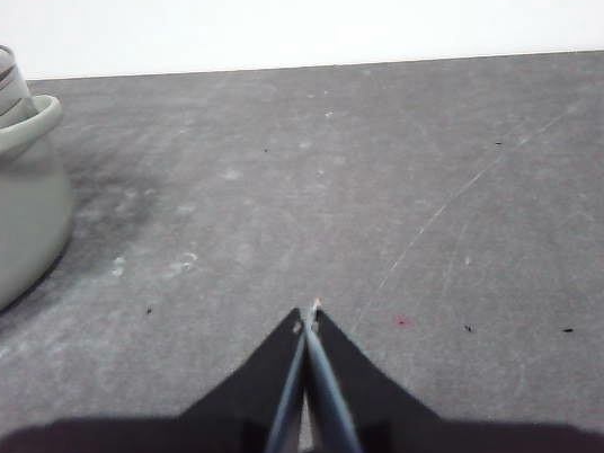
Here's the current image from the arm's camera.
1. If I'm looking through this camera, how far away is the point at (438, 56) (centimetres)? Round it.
71 cm.
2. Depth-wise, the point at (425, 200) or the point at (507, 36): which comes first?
The point at (425, 200).
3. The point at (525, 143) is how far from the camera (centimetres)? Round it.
47 cm.
